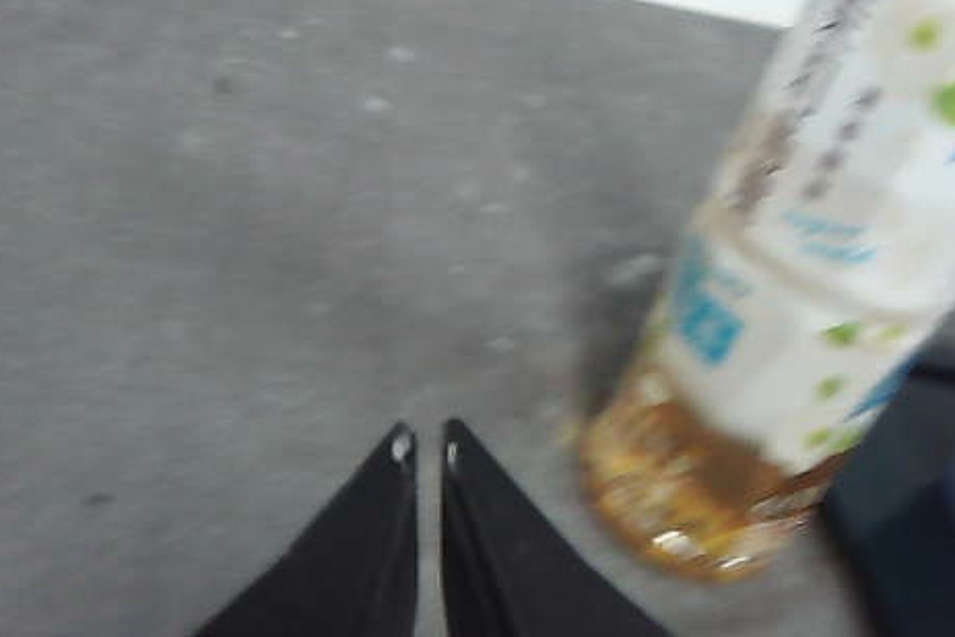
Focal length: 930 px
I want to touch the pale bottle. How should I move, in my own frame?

0.089 meters to the right, 0.004 meters up and 0.086 meters forward.

